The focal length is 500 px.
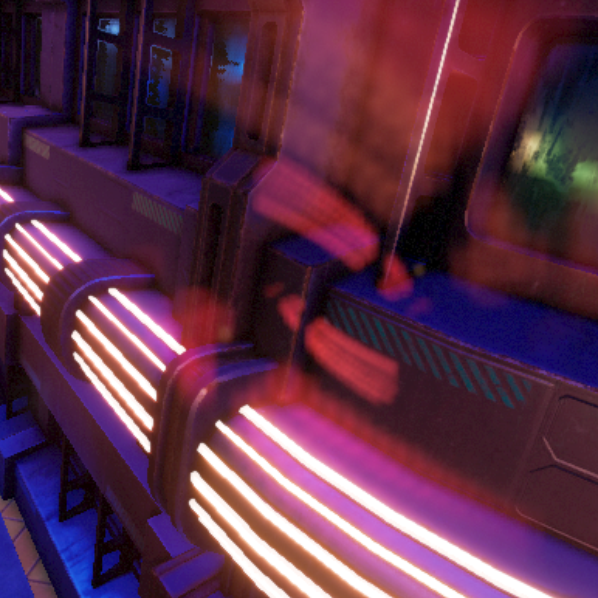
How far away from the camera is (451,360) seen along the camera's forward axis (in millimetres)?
2040

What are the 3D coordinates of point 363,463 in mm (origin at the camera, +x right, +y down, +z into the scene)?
(298, 742, 2214)

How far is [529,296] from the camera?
2.33 metres

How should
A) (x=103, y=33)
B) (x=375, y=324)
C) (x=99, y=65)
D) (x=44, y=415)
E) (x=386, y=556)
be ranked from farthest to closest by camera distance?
(x=44, y=415), (x=99, y=65), (x=103, y=33), (x=375, y=324), (x=386, y=556)

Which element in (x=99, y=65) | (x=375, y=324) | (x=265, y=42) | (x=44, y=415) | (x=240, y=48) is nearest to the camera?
(x=375, y=324)

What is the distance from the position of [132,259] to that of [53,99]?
3682 mm

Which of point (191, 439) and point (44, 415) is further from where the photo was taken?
point (44, 415)

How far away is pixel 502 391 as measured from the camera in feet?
6.42

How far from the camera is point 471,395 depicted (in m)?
2.02

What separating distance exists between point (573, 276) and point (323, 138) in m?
1.41

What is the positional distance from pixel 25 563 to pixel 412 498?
6.75 metres

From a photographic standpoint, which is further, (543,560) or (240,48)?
(240,48)

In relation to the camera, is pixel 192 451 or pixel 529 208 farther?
pixel 529 208

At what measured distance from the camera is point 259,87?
2.52 m

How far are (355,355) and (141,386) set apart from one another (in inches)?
48.3

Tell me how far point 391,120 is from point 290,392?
1510 millimetres

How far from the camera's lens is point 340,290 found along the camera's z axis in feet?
7.80

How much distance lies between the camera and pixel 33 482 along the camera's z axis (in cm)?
722

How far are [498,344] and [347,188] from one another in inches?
50.7

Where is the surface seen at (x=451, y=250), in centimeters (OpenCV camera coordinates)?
(80, -25, 253)

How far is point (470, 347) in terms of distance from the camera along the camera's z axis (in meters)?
1.99

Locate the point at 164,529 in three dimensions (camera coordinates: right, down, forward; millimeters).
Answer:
(-998, 1747, 3860)

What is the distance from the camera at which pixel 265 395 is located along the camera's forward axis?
2534 millimetres
